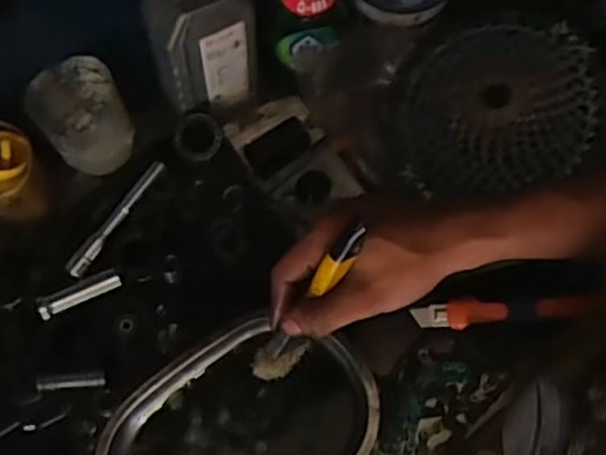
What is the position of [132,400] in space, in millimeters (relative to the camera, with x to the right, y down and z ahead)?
(-132, 134, 529)

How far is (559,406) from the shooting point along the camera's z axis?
40.9cm

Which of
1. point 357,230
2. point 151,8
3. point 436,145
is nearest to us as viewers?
point 357,230

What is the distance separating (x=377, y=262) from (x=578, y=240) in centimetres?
13.1

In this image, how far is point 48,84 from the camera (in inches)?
22.60

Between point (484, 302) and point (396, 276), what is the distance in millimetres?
159

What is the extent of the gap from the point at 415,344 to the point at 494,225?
0.169 metres

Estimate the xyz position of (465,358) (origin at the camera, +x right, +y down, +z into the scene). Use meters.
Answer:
(0.134, 0.108, 0.566)

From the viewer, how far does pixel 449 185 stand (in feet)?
2.021

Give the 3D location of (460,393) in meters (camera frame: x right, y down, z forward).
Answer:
(0.128, 0.135, 0.553)

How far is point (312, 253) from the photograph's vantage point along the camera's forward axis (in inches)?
17.77

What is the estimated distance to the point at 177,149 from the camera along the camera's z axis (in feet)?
2.054

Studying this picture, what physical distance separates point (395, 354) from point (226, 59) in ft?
0.943

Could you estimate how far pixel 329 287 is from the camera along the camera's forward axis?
444mm

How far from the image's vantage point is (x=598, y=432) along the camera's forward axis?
1.108 ft

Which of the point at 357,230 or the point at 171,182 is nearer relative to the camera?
the point at 357,230

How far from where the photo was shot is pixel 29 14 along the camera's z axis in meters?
0.507

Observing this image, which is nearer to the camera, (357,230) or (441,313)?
(357,230)

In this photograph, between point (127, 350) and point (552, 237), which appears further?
point (127, 350)

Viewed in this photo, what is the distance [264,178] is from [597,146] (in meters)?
0.294

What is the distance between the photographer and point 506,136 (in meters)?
0.589

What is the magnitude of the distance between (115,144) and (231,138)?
10.9cm

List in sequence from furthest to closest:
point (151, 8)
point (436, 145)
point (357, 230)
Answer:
point (436, 145) → point (151, 8) → point (357, 230)
